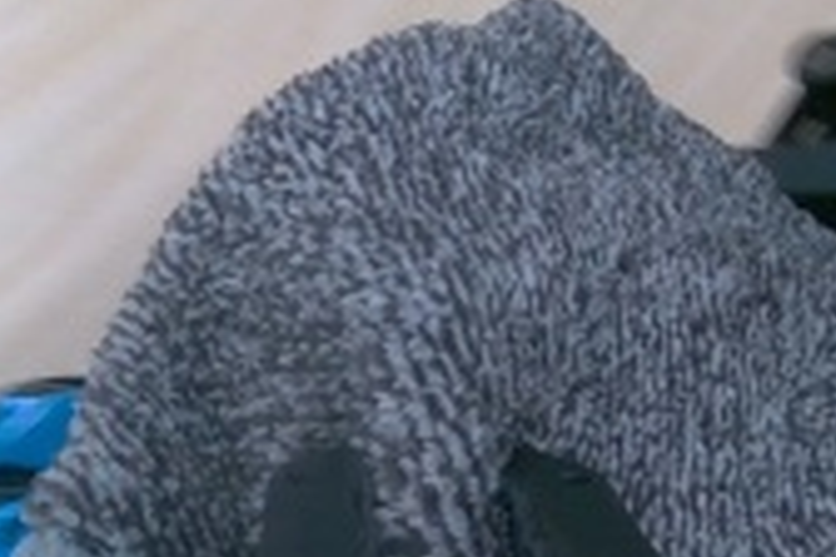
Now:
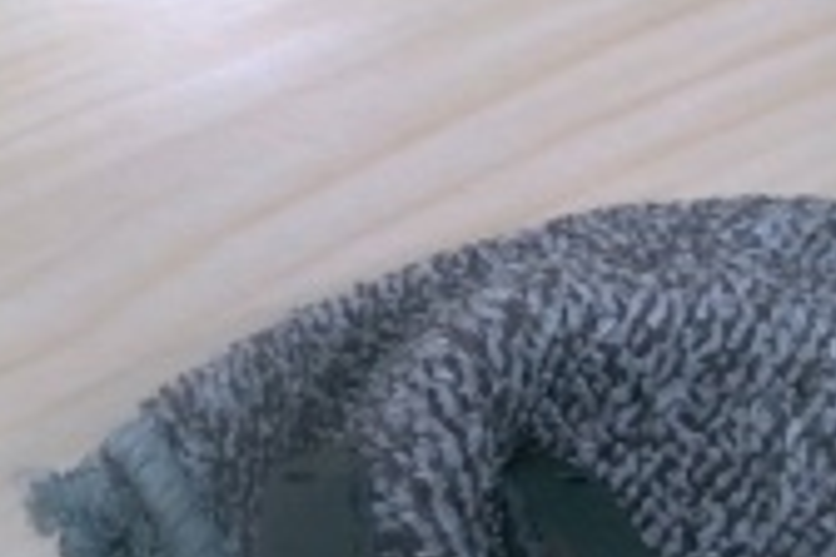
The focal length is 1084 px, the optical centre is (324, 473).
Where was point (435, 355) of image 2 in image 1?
moved
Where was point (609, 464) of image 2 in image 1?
moved
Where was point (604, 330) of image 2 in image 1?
moved
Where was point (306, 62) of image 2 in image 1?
out of view
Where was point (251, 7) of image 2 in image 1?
out of view
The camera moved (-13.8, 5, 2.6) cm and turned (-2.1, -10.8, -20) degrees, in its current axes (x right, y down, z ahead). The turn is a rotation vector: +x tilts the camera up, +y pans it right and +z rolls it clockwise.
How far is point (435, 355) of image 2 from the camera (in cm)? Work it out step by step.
In image 1: it moved, so can't triangulate
Depth by eye ≈ 9.6 cm
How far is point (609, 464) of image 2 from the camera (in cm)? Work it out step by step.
In image 1: it moved, so can't triangulate
Depth by eye ≈ 10.0 cm
